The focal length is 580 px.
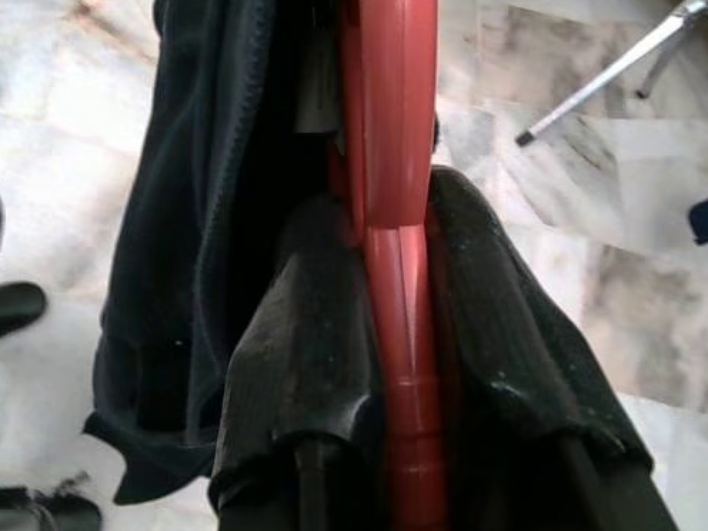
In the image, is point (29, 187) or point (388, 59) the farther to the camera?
point (29, 187)

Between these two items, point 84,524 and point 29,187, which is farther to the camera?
point 29,187

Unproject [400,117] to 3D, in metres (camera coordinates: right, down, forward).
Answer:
(0.005, -0.016, 0.064)

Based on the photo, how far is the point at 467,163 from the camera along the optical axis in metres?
1.147

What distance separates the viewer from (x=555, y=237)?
3.763ft

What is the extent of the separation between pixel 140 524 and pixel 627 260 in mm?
1000

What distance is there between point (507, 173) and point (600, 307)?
0.312 m

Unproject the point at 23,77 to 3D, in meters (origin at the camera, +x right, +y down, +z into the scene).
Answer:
(-0.530, -0.301, 0.900)

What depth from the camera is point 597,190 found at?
124.5 centimetres

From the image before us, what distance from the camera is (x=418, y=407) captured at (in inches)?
2.56

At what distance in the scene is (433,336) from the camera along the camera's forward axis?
0.221ft

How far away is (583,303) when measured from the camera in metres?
1.103

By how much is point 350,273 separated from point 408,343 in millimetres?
10

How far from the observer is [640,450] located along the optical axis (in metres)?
0.071

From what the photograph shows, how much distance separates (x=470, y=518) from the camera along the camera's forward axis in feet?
0.208

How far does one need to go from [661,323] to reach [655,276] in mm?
103

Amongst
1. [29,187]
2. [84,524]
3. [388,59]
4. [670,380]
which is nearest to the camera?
[388,59]

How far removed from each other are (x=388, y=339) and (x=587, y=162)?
132.5 centimetres

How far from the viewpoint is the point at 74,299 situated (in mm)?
787

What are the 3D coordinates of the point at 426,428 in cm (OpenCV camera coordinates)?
(0.8, 1.8, 6.5)

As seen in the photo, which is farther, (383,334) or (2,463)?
(2,463)

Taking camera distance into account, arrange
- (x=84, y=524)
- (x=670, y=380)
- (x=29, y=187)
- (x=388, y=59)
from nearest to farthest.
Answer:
1. (x=388, y=59)
2. (x=84, y=524)
3. (x=29, y=187)
4. (x=670, y=380)

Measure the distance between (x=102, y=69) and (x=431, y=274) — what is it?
1.035m
